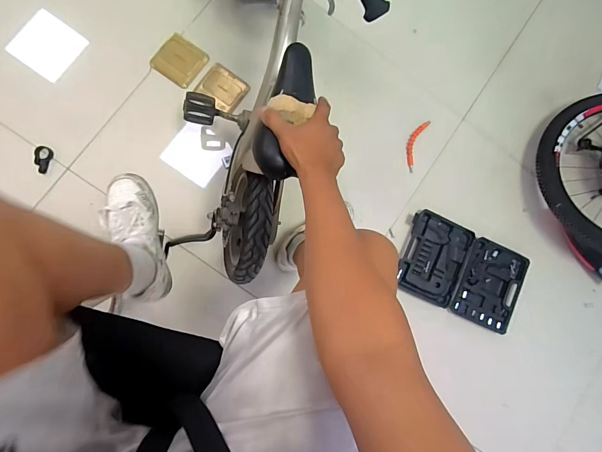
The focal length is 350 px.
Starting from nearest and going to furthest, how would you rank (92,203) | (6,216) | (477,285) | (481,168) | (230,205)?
1. (6,216)
2. (230,205)
3. (92,203)
4. (477,285)
5. (481,168)

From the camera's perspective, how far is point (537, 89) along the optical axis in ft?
3.24

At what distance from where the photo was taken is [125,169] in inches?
38.28

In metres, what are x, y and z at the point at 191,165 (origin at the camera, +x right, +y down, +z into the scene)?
(-0.337, -0.186, 1.083)

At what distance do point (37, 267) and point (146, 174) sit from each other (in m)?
0.72

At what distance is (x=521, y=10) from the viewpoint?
1.09 m

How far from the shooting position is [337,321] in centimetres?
33.5

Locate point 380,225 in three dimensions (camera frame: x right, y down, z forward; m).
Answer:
(0.233, -0.001, 0.993)

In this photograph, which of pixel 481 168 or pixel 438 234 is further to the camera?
pixel 481 168

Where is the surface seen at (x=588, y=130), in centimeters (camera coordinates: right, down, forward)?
(88.6, -29.4, 102.3)

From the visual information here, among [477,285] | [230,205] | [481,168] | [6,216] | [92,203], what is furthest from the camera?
[481,168]

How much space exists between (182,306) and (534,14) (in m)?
1.37

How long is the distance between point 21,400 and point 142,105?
85.2 cm

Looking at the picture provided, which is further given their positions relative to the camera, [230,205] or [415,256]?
[415,256]

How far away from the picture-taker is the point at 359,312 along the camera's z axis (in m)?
0.32

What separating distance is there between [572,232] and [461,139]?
449 millimetres

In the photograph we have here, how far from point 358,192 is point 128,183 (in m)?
0.59

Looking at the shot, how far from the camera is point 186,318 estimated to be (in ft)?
2.74

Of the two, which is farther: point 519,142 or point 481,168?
point 481,168

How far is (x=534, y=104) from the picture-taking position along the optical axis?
1.00 m

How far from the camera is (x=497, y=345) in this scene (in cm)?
120.4

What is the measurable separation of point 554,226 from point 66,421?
1.21m

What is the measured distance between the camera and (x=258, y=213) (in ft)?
2.23
